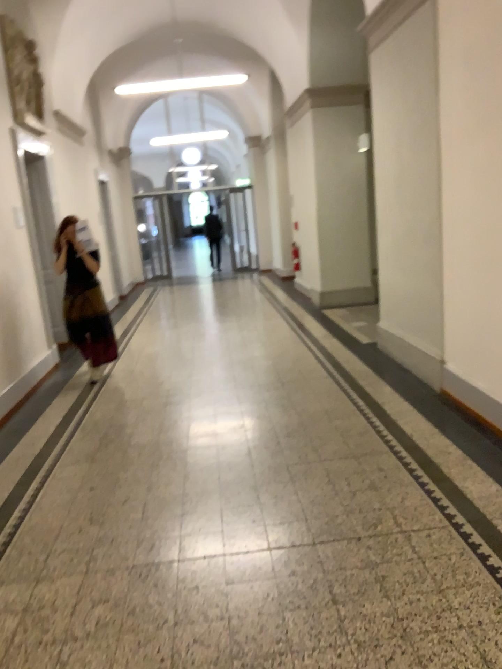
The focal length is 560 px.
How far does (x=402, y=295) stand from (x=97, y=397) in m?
2.82

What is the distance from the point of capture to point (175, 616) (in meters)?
2.12

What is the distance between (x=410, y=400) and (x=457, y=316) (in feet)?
2.34

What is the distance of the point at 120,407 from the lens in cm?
465

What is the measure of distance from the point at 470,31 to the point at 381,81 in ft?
4.15

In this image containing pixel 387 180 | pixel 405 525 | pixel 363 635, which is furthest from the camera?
pixel 387 180

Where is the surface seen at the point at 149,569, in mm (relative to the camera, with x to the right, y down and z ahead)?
(-442, 1019, 2422)

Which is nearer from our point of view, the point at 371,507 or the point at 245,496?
the point at 371,507

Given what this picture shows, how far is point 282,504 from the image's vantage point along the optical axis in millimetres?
2867

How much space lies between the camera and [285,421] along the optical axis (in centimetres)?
403

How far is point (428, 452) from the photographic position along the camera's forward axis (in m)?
3.31

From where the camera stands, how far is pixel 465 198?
3588 mm

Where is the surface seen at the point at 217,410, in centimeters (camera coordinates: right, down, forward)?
(-27, 60, 436)

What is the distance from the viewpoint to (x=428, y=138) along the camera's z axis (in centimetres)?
402

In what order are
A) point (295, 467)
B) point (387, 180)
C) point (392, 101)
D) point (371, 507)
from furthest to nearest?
point (387, 180), point (392, 101), point (295, 467), point (371, 507)

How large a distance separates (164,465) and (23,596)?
1.24 meters

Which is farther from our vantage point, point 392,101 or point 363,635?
point 392,101

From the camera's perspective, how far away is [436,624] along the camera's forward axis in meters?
1.97

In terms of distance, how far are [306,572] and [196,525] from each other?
2.16ft

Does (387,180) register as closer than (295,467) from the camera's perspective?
No

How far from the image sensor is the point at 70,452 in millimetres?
3812

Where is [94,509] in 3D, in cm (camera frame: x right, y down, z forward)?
(-84, 94, 299)

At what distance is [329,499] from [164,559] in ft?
2.91
